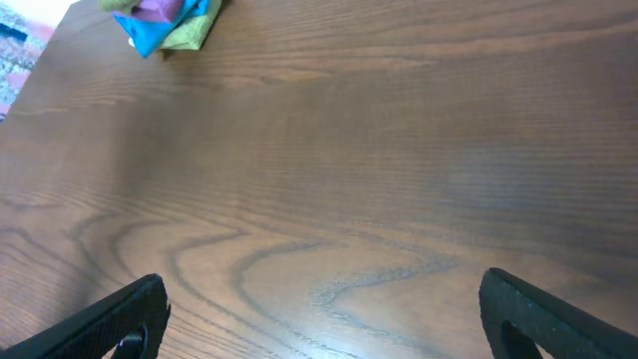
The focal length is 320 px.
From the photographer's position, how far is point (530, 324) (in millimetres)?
71

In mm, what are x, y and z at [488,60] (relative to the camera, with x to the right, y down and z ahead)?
(149, -101, 276)

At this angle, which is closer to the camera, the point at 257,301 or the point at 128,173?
the point at 257,301

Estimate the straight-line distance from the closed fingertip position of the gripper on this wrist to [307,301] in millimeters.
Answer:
186

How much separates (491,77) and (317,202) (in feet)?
0.602

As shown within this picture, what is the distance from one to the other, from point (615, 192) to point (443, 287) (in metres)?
0.125

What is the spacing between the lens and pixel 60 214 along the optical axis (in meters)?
0.486

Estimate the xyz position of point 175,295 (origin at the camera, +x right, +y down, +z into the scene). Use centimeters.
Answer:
(-14.4, 12.1, 33.0)

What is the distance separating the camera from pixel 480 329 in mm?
209

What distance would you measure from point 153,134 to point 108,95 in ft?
0.620

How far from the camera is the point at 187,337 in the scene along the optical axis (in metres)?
0.306

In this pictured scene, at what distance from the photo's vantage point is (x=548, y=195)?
22.0cm

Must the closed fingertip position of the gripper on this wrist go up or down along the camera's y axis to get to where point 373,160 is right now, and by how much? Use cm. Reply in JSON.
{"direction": "up", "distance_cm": 5.1}

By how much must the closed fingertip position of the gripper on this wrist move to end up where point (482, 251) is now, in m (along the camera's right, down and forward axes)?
(0.117, 0.017, 0.130)

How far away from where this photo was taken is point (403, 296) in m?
0.237

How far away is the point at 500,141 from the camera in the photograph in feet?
0.813

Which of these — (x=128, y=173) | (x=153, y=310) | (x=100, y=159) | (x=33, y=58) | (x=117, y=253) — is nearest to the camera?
(x=153, y=310)

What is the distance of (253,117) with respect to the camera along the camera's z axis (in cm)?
37.7

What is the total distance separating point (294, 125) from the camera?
1.132ft

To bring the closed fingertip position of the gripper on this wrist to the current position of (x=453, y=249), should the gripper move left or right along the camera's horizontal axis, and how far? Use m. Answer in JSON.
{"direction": "right", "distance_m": 0.100}

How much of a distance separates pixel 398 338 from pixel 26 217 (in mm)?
618

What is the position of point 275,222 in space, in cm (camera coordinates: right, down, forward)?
(-3.9, 4.3, 31.0)

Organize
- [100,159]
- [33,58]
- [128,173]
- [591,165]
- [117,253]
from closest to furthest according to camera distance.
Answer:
[591,165]
[117,253]
[128,173]
[100,159]
[33,58]

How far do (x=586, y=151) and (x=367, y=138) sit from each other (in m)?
0.161

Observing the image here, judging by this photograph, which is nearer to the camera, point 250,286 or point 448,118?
point 448,118

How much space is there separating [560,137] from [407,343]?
184 mm

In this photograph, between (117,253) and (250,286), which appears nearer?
(250,286)
